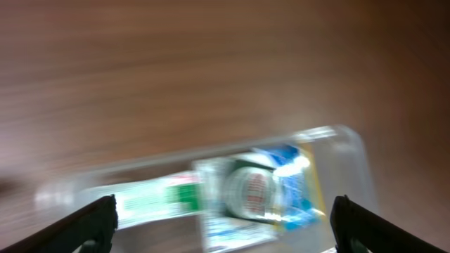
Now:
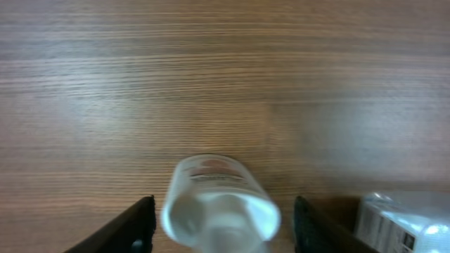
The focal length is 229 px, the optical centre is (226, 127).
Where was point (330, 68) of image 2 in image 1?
[46, 88]
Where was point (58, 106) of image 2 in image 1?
out of view
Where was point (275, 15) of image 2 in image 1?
out of view
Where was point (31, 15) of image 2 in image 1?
out of view
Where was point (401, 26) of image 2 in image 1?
[102, 50]
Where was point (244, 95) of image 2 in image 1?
out of view
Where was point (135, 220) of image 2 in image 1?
on the gripper
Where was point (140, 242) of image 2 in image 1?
on the gripper
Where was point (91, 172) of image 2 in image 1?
out of view
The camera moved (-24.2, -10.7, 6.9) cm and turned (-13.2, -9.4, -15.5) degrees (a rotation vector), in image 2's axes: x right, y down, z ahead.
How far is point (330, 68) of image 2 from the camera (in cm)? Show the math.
Match in image 1: (46, 88)
Lens distortion: small
Without the rotation = (46, 88) rotated by (13.2, 9.4, 15.5) degrees = (110, -4)
Parallax in x = 110 - 330 = -220 px
Pixels from centre = 110 - 226 = -116 px
Depth = (focal length * move right - pixels from centre * move ahead) / parallax = (229 * (-24.2) - (-116) * 6.9) / (-220) = (-5541.8 - (-800.4)) / (-220) = -4741.4 / (-220) = 21.6 cm
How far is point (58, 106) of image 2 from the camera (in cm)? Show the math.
Match in image 1: out of view, so can't triangulate
Depth ~ 19.0 cm
